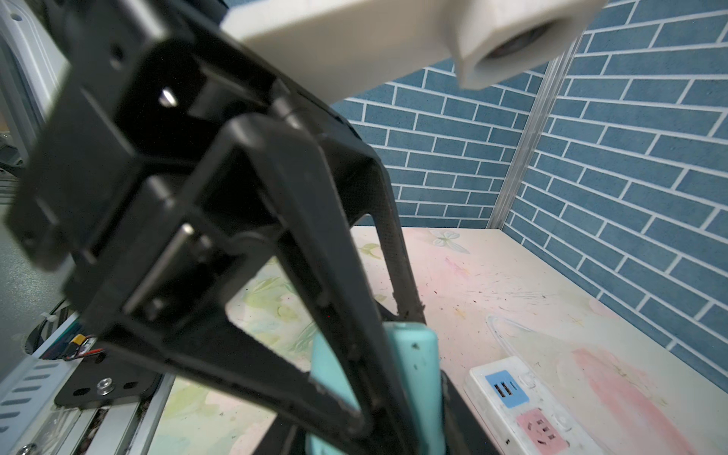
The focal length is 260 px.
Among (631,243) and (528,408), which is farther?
(631,243)

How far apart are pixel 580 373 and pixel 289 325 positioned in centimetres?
41.6

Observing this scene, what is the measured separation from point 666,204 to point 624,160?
104 mm

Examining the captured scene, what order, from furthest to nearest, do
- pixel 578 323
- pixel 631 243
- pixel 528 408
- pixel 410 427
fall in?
pixel 631 243 > pixel 578 323 > pixel 528 408 > pixel 410 427

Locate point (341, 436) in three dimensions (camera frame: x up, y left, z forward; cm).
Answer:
(-4.8, 0.7, 6.6)

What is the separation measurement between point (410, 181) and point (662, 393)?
1.776 feet

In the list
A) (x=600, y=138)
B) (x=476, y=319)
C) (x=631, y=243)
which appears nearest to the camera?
(x=476, y=319)

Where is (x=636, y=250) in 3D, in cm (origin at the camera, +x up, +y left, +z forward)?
(-2.6, -51.6, 48.9)

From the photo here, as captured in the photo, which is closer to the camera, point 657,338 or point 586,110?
point 657,338

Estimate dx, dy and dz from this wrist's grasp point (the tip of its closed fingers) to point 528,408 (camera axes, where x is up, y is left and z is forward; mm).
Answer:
(-120, -170, 175)

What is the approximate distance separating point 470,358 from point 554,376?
0.117 m

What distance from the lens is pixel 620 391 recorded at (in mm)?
349

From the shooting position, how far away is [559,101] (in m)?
0.625

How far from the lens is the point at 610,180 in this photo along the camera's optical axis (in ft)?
1.728

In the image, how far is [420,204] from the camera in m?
0.693

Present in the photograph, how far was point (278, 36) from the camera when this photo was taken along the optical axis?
0.245 ft

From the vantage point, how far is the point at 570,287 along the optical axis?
54.7 centimetres

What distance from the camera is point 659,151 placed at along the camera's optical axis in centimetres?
45.6

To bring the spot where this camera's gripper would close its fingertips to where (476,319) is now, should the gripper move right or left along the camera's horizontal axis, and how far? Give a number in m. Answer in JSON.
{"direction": "right", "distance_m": 0.179}

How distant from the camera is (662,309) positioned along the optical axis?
0.457 meters

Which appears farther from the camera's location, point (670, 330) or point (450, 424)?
point (670, 330)

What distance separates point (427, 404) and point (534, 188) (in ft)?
2.523

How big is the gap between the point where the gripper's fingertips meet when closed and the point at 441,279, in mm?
433

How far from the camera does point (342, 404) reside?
7.3cm

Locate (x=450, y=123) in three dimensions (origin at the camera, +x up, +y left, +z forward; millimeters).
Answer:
(252, -201, 617)

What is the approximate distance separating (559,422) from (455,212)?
541mm

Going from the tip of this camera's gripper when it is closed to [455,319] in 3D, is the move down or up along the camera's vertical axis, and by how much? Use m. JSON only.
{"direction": "down", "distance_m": 0.075}
